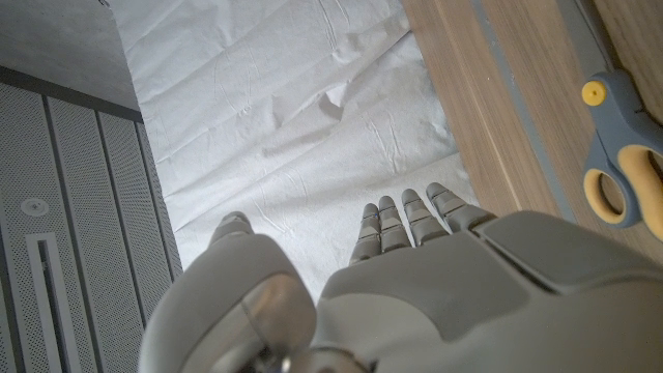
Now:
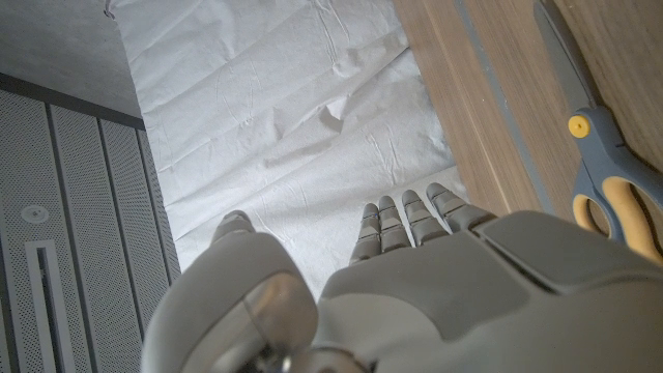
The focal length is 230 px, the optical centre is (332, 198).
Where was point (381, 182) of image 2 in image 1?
[382, 171]
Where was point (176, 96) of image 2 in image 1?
[173, 86]
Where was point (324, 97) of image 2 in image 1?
[324, 84]
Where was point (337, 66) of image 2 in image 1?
[336, 52]
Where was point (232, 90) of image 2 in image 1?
[230, 78]
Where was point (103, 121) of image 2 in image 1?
[101, 114]
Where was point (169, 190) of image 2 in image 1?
[168, 181]
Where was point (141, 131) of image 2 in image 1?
[139, 123]
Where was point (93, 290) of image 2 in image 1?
[95, 283]
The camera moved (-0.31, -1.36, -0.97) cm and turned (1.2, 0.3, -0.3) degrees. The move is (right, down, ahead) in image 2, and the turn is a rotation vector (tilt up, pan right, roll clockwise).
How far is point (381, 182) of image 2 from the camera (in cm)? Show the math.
Same point in image 1: (382, 171)
Lens distortion: small
With the camera's turn undone = (382, 171) rotated by (-1.2, -0.3, 0.3) degrees = (381, 176)
Shift in y = 176 − 182 = -6 px, too small to triangulate
Depth by eye ≈ 60.2 cm
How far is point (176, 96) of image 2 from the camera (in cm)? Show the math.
Same point in image 1: (173, 86)
Lens distortion: small, but non-square pixels can throw off triangulation
Depth by eye ≈ 77.2 cm
